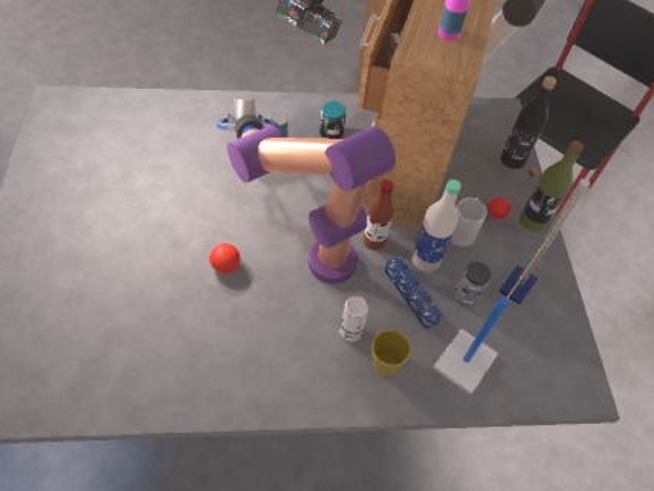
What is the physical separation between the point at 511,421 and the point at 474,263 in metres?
0.36

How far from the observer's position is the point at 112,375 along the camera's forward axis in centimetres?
134.3

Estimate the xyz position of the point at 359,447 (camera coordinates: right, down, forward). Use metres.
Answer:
(0.117, 0.701, 2.100)

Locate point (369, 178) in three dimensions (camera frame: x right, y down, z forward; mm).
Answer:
(81, -127, 1146)

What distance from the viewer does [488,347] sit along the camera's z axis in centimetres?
142.1

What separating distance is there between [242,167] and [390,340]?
0.51 m

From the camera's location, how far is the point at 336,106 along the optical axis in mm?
1722

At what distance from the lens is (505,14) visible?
1.50 m

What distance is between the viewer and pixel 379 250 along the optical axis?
157.5 cm

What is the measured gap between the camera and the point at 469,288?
1.42 meters

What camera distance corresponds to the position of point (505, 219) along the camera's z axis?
1659 millimetres

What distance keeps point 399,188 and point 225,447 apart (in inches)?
44.63

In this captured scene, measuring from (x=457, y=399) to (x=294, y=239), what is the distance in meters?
0.57

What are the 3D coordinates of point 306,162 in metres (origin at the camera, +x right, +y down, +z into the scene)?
(-0.039, -0.164, 1.202)

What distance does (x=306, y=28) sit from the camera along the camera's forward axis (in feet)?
6.18

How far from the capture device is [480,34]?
1281 millimetres
